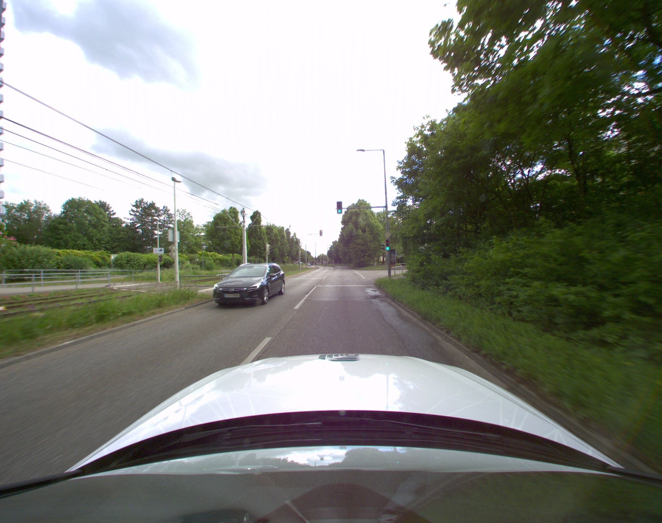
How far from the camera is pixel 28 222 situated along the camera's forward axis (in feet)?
220

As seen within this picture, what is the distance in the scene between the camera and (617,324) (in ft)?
11.0

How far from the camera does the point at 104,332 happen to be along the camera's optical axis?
527cm

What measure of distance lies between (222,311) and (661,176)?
16.0m

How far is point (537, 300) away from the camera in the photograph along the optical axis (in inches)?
179

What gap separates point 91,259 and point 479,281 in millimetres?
29944

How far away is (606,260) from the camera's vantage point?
3.38 meters

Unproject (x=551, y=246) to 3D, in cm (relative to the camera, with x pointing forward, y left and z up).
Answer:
(456, -397, 24)

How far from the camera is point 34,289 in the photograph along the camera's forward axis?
39.1ft

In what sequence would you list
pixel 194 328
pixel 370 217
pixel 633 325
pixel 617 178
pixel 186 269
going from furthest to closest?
pixel 370 217 → pixel 186 269 → pixel 617 178 → pixel 194 328 → pixel 633 325

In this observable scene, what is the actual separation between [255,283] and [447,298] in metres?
6.39

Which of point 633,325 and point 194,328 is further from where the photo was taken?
point 194,328

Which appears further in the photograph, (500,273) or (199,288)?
(199,288)

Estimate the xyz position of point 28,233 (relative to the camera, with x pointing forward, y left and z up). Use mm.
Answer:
(64624, 80224, 6856)

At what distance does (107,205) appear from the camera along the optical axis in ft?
248

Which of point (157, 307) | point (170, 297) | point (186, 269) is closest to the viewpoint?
point (157, 307)

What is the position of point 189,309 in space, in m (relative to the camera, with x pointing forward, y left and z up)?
(8.04, 4.73, -1.60)

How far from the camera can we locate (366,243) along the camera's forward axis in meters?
53.4

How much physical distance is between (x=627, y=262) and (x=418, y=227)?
30.4ft

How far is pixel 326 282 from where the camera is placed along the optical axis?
59.7ft

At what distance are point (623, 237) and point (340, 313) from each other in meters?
5.87

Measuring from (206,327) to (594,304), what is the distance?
23.8 feet

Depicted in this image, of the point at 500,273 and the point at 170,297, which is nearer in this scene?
the point at 500,273
